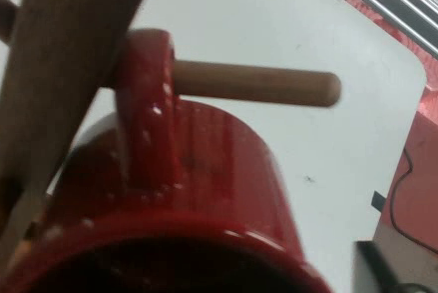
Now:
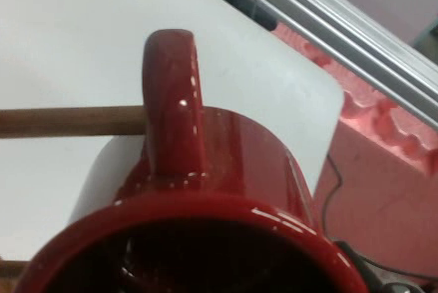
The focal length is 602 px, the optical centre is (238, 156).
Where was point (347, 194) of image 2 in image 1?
[407, 182]
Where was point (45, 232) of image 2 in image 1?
hidden
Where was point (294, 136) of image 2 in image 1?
[374, 117]
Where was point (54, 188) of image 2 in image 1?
hidden
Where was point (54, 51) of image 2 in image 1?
hidden
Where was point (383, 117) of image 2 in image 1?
out of view
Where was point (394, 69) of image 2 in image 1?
out of view
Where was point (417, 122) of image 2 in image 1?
out of view
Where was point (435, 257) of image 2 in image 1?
out of view
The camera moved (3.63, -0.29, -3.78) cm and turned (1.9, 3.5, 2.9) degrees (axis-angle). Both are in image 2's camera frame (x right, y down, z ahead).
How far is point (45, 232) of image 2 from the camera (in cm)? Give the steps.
In image 1: hidden, so can't triangulate
Depth by eye ≈ 46.7 cm
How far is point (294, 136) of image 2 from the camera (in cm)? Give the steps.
In image 1: (374, 117)
Lens distortion: small
Without the rotation = (374, 117) rotated by (-1.9, -3.5, -2.9) degrees = (334, 132)
Parallax in x = 334 − 294 = 40 px
Pixels from centre = 334 − 238 = 96 px
Depth = (focal length × move right − pixels from centre × move ahead) / parallax = (602 × 3.63 − 96 × (-3.78)) / 40 = (2185.26 − (-362.88)) / 40 = 2548.14 / 40 = 63.7 cm
